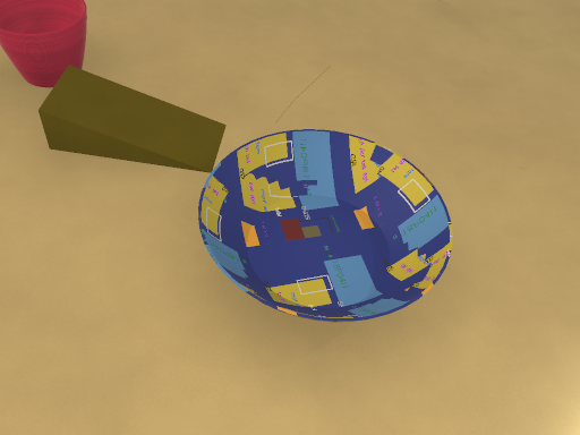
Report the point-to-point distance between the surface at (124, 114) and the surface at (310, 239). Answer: 5.3 inches
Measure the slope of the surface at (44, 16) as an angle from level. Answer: 77 deg
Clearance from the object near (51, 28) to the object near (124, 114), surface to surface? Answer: 0.5 inches
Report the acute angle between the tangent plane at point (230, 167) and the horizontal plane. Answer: 58 deg
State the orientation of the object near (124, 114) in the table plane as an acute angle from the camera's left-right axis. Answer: 7 deg
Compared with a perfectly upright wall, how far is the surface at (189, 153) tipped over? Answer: 74 deg
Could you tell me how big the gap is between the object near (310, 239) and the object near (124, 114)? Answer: 1.3 inches
